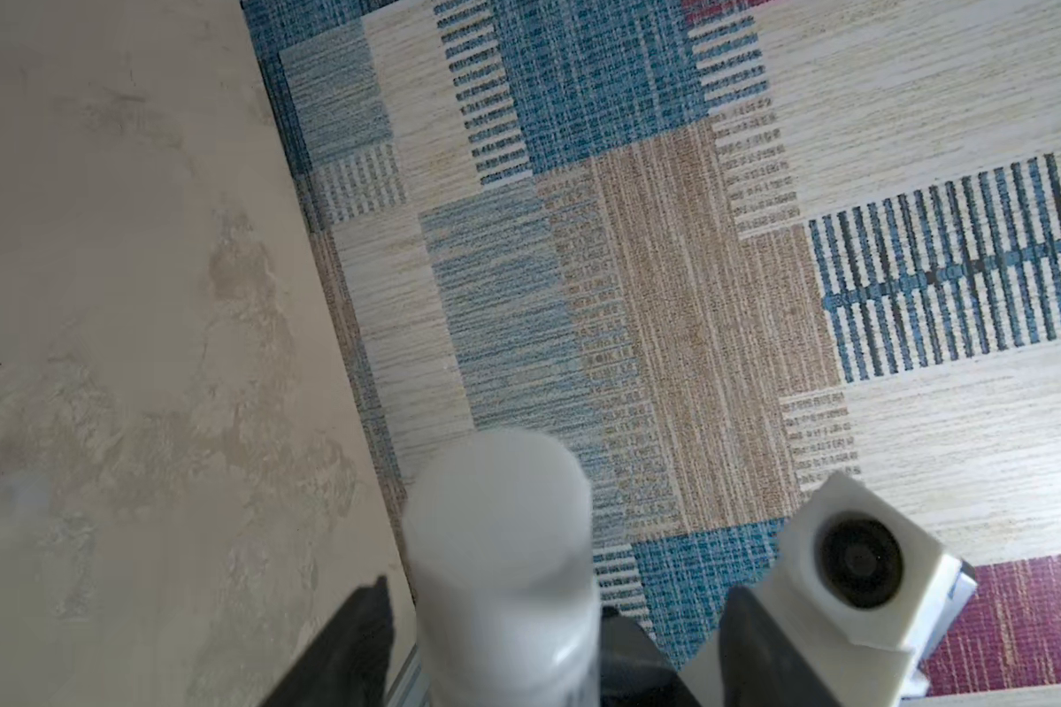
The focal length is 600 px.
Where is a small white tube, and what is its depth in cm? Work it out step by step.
Position in the image: (500, 499)
Edge pixels: (419, 635), (599, 620)
Apparent size = √((599 − 419)² + (635 − 620)²) = 181 px
Actual size ≈ 2.4 cm
Distance = focal length × actual size ÷ apparent size = 600 × 2.4 ÷ 181 = 8.0 cm
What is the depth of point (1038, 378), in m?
0.562
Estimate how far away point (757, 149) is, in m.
0.592
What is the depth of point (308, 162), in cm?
70.1
